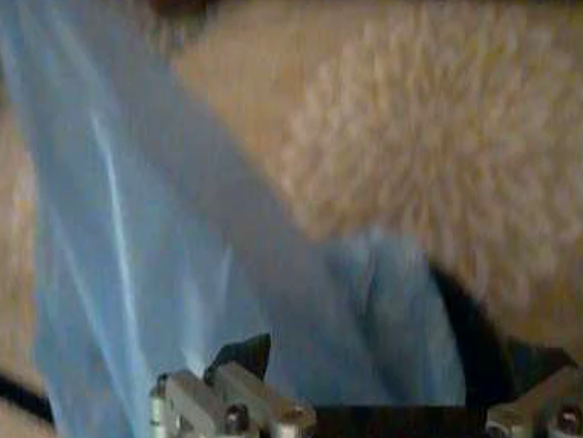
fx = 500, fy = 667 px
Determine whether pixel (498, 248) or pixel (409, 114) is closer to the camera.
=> Pixel (498, 248)
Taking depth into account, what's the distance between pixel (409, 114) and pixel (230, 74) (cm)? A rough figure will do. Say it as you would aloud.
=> Thirty-three centimetres
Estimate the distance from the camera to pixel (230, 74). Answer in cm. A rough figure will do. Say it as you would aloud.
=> Eighty-eight centimetres
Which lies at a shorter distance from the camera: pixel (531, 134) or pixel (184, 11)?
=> Pixel (531, 134)
